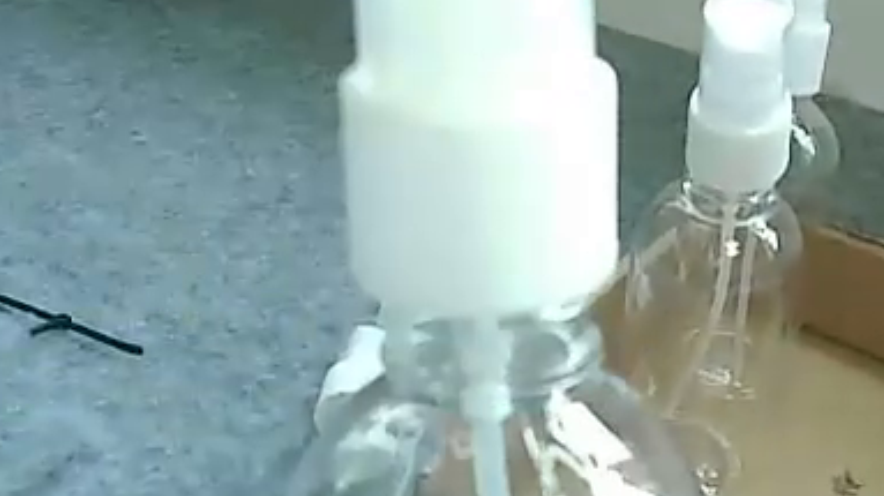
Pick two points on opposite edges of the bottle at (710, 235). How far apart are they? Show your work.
True span ~ 3.9 cm
Edges: (641, 227), (799, 247)
Span in the image = sqrt((799 - 641)**2 + (247 - 227)**2) = 159 px
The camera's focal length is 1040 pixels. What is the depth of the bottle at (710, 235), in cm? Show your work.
Distance = focal length * true span / span in the image = 1040 * 3.9 / 159 = 25.5 cm
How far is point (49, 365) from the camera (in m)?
0.33
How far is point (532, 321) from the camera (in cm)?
9.0
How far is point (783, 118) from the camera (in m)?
0.22
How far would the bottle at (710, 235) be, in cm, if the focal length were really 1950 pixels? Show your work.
Distance = focal length * true span / span in the image = 1950 * 3.9 / 159 = 47.8 cm
